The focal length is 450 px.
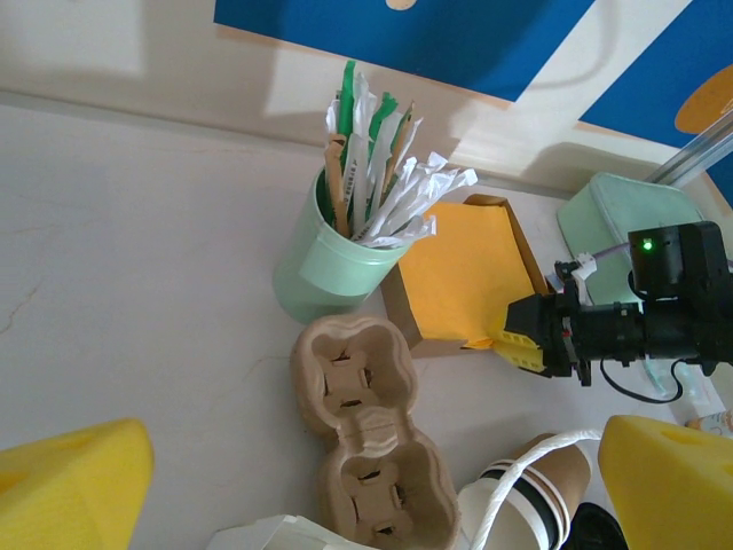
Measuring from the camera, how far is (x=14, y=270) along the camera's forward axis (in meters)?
0.41

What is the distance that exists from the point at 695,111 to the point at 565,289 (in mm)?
496

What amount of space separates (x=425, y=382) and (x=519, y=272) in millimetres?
203

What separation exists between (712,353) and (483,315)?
0.22 m

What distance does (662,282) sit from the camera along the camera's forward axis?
40.4cm

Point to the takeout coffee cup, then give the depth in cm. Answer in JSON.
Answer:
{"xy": [538, 496], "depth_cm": 38.9}

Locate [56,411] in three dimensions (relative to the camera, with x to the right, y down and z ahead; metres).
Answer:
(-0.253, 0.112, 0.363)

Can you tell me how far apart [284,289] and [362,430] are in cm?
17.3

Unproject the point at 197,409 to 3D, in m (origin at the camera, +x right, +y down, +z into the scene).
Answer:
(-0.153, 0.122, 0.404)

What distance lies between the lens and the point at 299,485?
403 mm

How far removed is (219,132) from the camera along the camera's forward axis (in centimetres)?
58.4

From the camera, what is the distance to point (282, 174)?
0.59m

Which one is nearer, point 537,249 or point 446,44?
point 446,44

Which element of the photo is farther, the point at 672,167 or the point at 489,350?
the point at 672,167

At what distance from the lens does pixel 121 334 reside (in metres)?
0.41

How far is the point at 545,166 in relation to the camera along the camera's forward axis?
0.79 meters

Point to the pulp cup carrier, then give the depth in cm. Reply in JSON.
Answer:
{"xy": [367, 425], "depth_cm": 37.2}

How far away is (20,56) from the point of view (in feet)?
1.59

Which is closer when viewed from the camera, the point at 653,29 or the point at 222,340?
the point at 222,340
